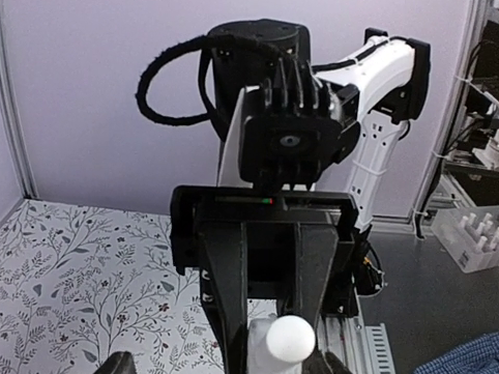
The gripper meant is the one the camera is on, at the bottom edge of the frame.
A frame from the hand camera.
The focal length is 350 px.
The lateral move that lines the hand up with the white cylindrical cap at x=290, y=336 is 2.1 centimeters right.
